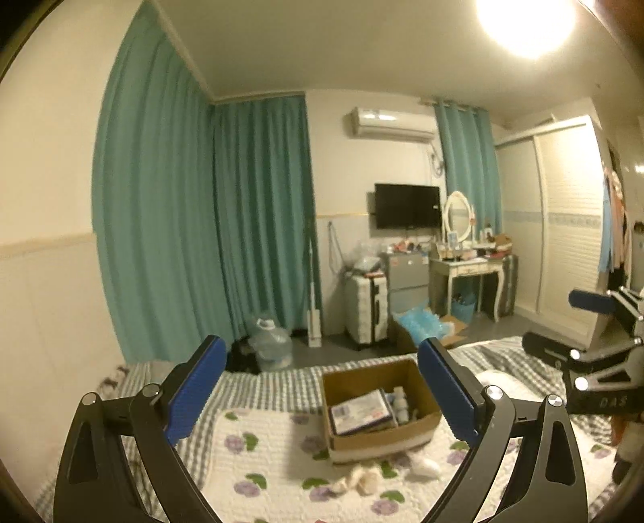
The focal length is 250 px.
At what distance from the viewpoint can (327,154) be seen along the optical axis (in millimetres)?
2089

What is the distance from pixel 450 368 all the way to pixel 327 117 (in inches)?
96.65

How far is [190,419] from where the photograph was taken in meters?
0.070

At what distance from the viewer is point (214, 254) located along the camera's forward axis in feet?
6.269

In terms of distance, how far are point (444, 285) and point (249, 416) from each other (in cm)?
211.7

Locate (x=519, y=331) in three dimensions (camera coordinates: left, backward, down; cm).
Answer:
(-188.9, -174.0, 57.8)

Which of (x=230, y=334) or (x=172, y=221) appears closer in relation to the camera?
(x=172, y=221)

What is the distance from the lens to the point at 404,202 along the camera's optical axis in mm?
2144

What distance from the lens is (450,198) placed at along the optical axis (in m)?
2.164

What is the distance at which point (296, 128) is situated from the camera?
6.636 feet

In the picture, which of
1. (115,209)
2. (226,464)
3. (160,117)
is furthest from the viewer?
(160,117)

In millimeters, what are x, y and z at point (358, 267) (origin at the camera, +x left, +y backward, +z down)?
(-301, -1962, -24)

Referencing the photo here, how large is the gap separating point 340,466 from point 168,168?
1485mm

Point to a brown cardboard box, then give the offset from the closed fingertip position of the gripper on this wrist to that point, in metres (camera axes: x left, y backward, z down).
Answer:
(423, 433), offset (-0.171, -0.190, 0.234)

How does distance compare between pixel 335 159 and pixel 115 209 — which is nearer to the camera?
pixel 115 209

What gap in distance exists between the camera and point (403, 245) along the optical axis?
82.26 inches

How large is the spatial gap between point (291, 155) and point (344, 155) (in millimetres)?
480

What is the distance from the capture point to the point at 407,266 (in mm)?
1928
